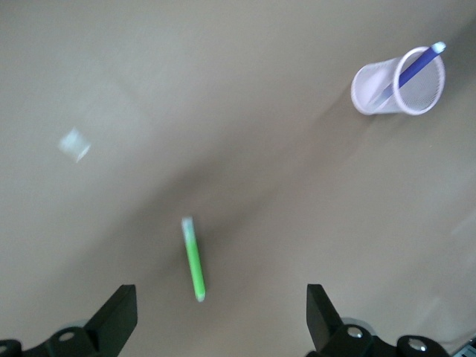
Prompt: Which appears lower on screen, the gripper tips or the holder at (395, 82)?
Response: the gripper tips

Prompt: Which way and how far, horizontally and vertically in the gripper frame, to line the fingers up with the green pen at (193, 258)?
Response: left 2.4 inches, down 3.0 inches

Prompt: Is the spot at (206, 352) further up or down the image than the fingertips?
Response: down

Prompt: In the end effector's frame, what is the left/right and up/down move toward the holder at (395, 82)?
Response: right 8.7 inches, up 6.9 inches

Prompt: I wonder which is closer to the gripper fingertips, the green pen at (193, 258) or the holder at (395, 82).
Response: green pen

